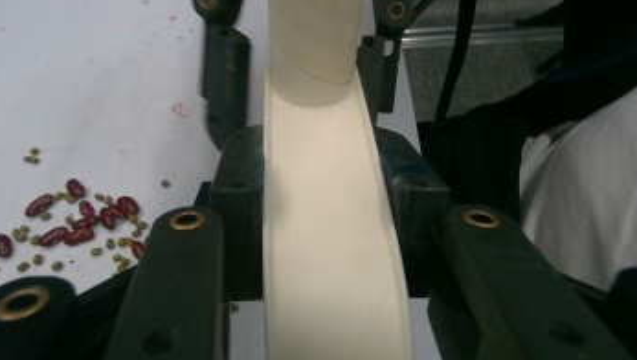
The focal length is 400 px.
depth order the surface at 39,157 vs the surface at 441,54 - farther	the surface at 441,54
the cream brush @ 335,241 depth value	8 centimeters
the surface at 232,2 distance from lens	13 centimeters
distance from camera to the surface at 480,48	106 centimeters
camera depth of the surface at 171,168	24 centimeters
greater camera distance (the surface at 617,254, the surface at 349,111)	the surface at 617,254
